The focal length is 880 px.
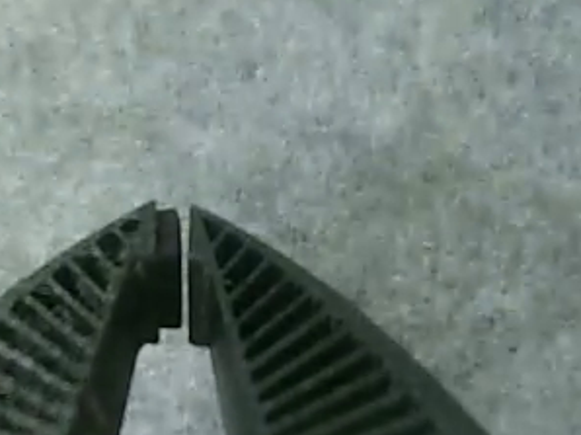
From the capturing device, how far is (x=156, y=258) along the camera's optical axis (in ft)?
0.383

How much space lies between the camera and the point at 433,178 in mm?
138

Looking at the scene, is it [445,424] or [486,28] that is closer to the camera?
[445,424]

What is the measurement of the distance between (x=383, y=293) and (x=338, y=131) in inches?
1.01

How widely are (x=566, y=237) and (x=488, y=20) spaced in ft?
0.114

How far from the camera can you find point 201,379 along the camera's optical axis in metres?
0.139

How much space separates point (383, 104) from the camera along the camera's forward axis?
0.452ft

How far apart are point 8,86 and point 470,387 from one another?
8.5 centimetres

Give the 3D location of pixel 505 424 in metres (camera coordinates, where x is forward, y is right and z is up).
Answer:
(0.139, 0.032, -0.030)

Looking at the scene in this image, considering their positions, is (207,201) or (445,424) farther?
(207,201)

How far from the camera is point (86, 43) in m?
0.138

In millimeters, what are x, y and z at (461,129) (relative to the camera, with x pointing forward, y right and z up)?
(138, 26, 14)

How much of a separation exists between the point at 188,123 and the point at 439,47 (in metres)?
0.041

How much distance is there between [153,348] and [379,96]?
0.172 feet

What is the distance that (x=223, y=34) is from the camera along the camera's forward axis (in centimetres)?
13.8

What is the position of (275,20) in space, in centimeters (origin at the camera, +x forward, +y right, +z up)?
(13.7, -0.2, 3.1)

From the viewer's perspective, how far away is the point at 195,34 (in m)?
0.138

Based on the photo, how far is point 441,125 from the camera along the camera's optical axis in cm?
13.8

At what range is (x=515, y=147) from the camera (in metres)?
0.138
